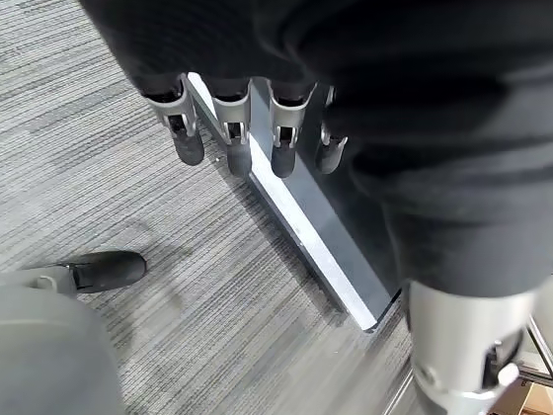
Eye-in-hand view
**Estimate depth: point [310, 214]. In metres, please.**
Around 0.548 metres

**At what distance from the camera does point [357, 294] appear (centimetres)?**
Around 55.8 centimetres

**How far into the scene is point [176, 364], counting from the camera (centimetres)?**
Around 55.7 centimetres

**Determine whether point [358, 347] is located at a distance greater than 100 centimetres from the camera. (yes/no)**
No

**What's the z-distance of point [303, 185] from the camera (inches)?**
Around 21.8 inches

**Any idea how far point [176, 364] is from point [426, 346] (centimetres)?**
Around 58.1 centimetres

